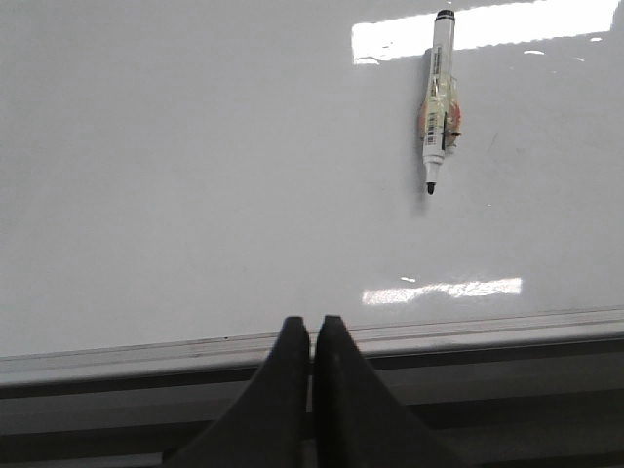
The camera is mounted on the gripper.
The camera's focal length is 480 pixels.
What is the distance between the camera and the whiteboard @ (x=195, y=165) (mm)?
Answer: Depth: 358 millimeters.
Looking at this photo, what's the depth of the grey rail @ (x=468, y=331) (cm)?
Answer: Approximately 32.2 centimeters.
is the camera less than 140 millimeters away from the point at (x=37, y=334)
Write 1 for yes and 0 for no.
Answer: 0
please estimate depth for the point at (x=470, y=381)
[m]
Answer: Estimated at 0.336 meters.
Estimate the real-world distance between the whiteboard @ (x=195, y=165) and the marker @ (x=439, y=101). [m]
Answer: Roughly 0.182 meters in a straight line.
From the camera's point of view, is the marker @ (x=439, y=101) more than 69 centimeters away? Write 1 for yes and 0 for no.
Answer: 0
